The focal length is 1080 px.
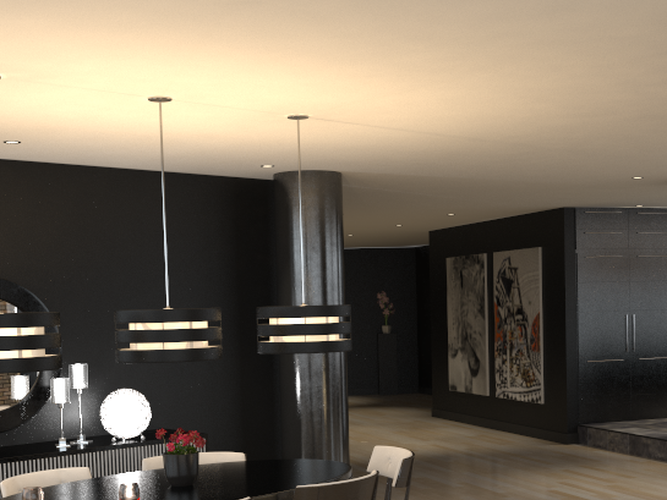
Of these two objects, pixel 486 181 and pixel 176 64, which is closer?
pixel 176 64

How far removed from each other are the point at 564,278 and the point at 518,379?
5.33 feet

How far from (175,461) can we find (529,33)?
2.70 metres

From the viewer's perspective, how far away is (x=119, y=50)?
457 cm

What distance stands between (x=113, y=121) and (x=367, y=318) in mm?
14134

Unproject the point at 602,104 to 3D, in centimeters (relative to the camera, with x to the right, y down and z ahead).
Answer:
(148, -79, 601)

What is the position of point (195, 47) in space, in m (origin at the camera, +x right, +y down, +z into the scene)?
(-0.56, -0.82, 4.53)

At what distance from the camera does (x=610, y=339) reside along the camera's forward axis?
12.5 meters

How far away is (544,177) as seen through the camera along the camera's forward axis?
947 cm

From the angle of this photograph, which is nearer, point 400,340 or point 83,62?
point 83,62

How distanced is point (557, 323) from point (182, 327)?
25.9 feet

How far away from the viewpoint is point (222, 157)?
774 centimetres

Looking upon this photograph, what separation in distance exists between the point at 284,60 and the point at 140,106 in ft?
4.20

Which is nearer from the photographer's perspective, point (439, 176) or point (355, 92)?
point (355, 92)

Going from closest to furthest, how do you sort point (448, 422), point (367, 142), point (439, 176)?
point (367, 142) → point (439, 176) → point (448, 422)

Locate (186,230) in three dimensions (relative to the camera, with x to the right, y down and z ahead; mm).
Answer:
(-1142, -144, 8532)

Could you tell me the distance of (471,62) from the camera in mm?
4920

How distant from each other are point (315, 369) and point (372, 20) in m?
4.69

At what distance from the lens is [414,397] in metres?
19.0

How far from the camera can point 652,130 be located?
22.8 ft

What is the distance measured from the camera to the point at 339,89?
546 cm

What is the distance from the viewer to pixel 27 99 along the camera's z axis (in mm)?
5546

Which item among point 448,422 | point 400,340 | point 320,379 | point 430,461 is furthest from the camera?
point 400,340
